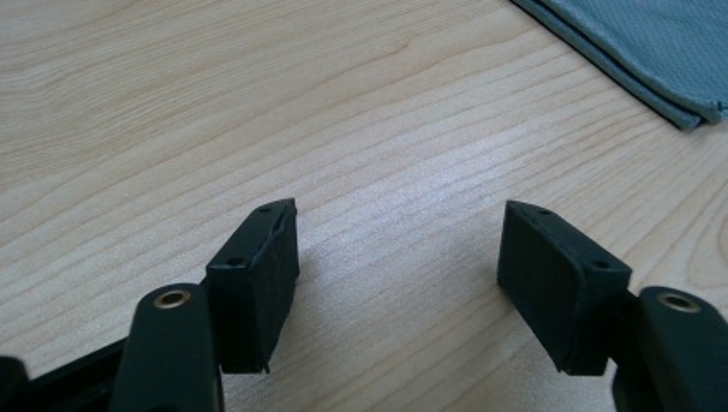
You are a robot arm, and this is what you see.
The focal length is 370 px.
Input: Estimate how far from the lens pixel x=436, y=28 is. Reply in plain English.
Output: Somewhere near 16.5 cm.
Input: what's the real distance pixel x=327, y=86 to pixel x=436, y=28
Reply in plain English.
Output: Approximately 6.0 cm.
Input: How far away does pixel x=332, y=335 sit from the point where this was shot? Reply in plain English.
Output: Roughly 9.8 cm.
